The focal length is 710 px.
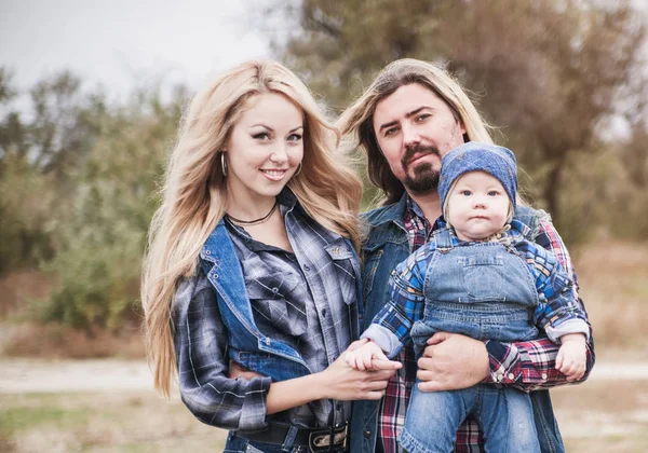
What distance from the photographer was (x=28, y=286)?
13453mm

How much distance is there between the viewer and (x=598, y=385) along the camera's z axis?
351 inches

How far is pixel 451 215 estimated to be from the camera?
2723mm

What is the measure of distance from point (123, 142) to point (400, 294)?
33.7ft

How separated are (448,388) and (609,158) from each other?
1996cm

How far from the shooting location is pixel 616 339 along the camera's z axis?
36.7ft

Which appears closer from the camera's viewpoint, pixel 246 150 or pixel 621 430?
pixel 246 150

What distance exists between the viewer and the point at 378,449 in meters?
2.99

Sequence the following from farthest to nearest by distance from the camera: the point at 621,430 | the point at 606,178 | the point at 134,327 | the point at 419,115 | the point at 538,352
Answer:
the point at 606,178
the point at 134,327
the point at 621,430
the point at 419,115
the point at 538,352

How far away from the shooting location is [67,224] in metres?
12.0

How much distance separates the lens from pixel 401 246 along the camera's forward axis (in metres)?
3.25

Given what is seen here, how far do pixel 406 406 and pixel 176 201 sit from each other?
132 centimetres

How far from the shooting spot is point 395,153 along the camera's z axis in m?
3.35

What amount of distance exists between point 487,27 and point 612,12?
3.79 m

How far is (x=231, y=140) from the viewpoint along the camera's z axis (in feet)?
9.91

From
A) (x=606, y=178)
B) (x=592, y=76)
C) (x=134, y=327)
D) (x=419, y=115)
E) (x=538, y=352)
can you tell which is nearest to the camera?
(x=538, y=352)

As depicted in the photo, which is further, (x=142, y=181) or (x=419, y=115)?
(x=142, y=181)

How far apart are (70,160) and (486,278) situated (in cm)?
1374

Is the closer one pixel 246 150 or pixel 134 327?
pixel 246 150

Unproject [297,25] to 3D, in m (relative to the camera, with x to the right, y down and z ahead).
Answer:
(-0.61, -4.64, 16.28)

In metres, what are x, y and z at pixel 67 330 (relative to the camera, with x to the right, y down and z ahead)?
(-4.07, 1.65, 11.21)

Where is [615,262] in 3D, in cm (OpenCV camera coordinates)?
(810, 101, 1967)

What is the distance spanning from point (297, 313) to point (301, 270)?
0.65ft
